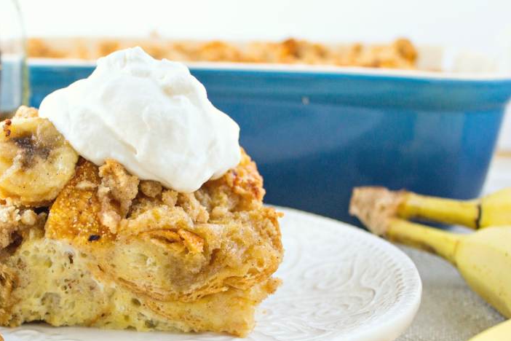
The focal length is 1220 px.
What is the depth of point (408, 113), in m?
0.55
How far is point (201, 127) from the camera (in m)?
0.40
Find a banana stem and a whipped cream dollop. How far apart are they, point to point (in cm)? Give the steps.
Banana stem: at (440, 210), depth ≈ 49.9 cm
Whipped cream dollop: at (146, 120), depth ≈ 38.6 cm
Difference across the image ≈ 12.4 cm
Depth difference = 49.9 - 38.6 = 11.3 cm
Distance = √(difference across the image² + depth difference²) = √(12.4² + 11.3²) = 16.8 cm
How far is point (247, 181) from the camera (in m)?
0.41
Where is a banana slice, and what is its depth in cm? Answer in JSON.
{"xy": [24, 159], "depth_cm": 39.3}
